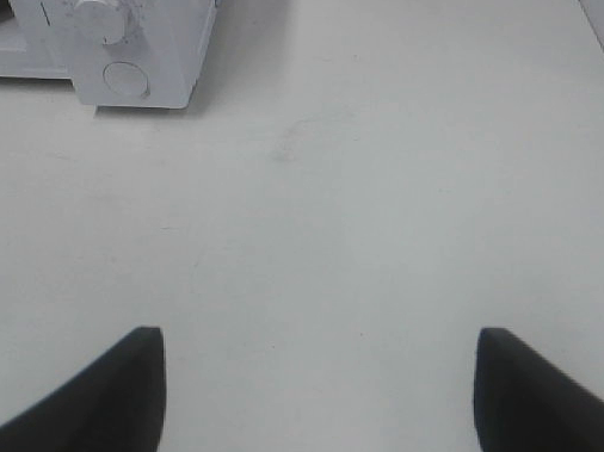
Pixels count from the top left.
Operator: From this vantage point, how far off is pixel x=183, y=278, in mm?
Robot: About 425 mm
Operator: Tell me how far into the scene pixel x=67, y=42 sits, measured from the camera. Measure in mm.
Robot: About 472 mm
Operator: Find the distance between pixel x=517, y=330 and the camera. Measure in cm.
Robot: About 39.4 cm
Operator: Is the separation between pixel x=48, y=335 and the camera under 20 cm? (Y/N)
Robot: N
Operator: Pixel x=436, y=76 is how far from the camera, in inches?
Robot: About 22.7 in
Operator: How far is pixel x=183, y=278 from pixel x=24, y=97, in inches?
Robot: About 10.4 in
